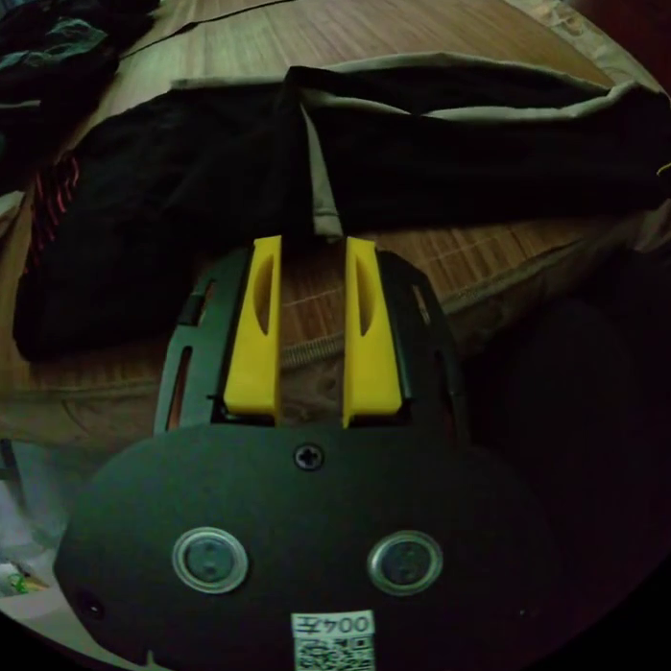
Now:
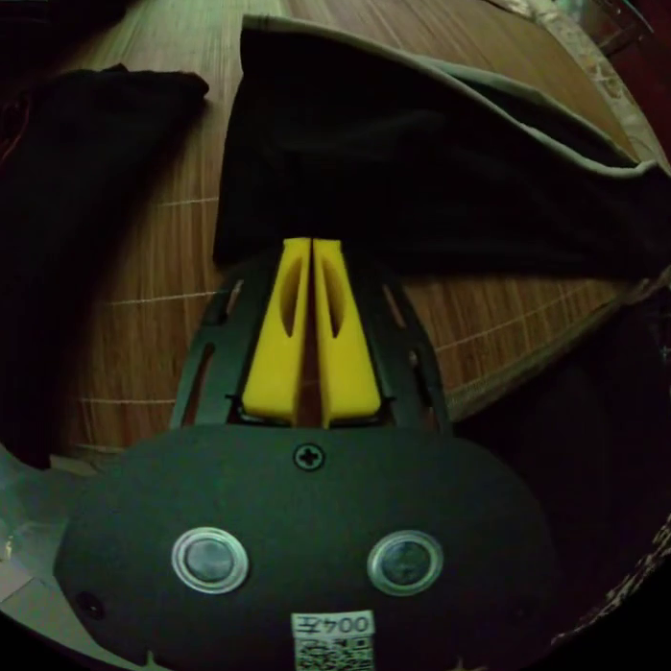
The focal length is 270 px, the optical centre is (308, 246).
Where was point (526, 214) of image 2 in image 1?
[378, 174]
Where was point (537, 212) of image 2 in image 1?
[396, 168]
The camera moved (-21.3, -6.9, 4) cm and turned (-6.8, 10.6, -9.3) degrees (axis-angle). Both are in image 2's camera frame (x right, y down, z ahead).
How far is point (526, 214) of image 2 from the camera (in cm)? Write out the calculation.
In image 1: (378, 174)
Lens distortion: too large to triangulate
Depth ≈ 25.2 cm
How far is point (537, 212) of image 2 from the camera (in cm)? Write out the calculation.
In image 1: (396, 168)
Lens distortion: too large to triangulate
Depth ≈ 25.5 cm
